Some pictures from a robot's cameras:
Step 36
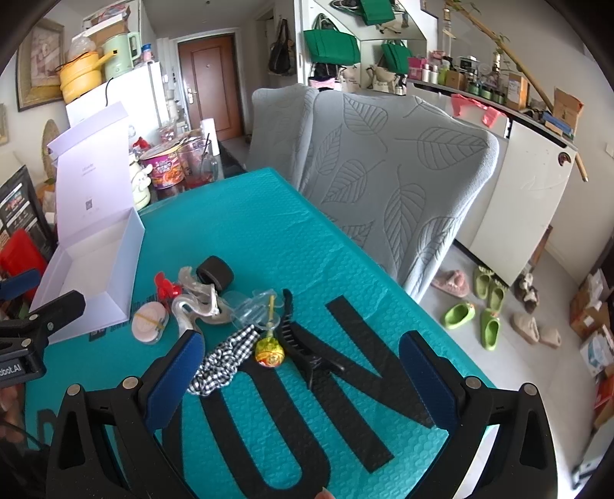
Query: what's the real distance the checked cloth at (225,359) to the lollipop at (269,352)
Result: About 4.3 centimeters.
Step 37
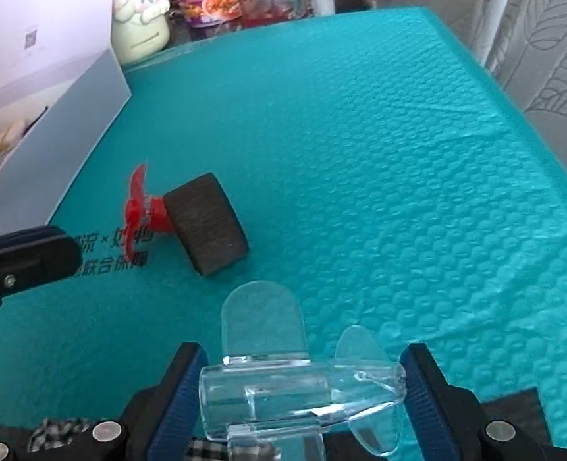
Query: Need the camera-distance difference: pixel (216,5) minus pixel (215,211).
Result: 31.8 centimeters farther.
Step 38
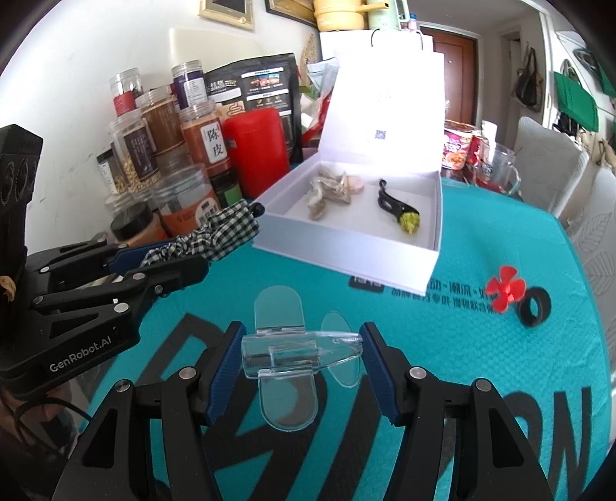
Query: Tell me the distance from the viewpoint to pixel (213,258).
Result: Estimated at 15.2 centimeters.
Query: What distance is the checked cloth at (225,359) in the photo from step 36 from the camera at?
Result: It's about 19.6 centimeters away.
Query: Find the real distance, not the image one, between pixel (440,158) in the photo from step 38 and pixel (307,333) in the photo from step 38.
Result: 36.3 centimeters
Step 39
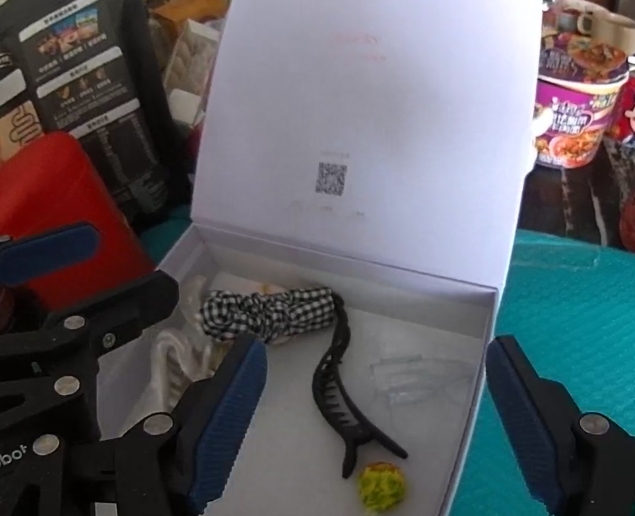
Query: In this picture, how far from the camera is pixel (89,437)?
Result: 8.6 centimeters from the camera.
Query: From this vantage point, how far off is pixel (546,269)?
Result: Looks like 26.9 centimeters.
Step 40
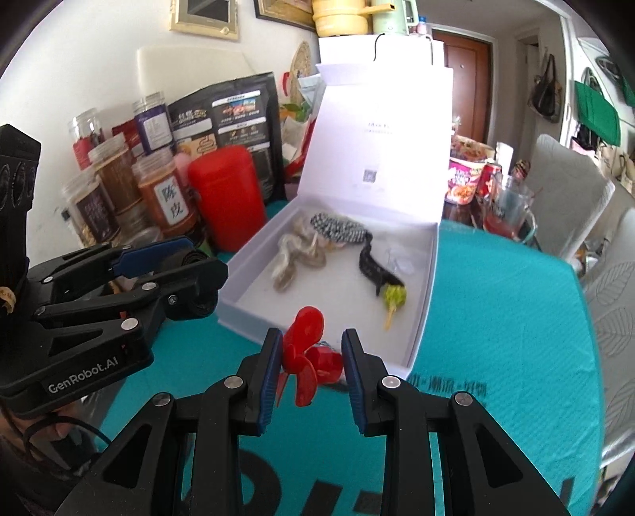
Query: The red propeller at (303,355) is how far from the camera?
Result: 10.0 centimeters, roughly.
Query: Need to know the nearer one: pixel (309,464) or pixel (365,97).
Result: Pixel (309,464), I think.
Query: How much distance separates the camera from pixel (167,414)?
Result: The camera is 5.5 centimeters from pixel (167,414).
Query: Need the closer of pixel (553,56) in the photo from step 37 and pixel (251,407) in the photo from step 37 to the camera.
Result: Looks like pixel (251,407) in the photo from step 37.
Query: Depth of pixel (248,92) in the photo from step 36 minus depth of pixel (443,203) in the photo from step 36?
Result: It's 247.7 centimeters farther away.
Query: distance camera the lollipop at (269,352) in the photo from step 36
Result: Depth: 19.8 centimeters.
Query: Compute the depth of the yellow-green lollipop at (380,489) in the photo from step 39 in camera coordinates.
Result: Close to 18.6 centimeters.
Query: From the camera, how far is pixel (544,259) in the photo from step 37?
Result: It's about 14.6 centimeters away.
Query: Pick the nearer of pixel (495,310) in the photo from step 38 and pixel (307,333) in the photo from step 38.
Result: Pixel (307,333) in the photo from step 38 sits closer.
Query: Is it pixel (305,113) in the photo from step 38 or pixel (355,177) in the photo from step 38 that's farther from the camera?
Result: Pixel (305,113) in the photo from step 38, I'd say.
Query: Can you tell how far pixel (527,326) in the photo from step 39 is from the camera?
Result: It's 24.8 centimeters away.
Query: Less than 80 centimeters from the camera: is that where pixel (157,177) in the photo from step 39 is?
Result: yes
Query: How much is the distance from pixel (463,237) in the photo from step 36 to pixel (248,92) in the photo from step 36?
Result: 336.3 centimeters or so.
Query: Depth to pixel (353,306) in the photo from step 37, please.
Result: Maybe 16.1 centimeters.
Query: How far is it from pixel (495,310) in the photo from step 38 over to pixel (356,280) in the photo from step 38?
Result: My estimate is 16.6 centimeters.
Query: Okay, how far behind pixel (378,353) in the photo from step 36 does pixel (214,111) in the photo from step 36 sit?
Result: Depth difference is 287.6 centimeters.
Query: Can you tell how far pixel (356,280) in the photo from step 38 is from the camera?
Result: I'd estimate 25.1 centimeters.
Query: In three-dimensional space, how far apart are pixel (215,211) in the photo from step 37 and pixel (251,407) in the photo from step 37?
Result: Somewhere around 8.8 centimeters.
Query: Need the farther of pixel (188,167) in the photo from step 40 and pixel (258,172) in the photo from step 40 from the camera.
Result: pixel (258,172) in the photo from step 40
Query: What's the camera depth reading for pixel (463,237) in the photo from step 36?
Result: 125.7 centimeters from the camera.
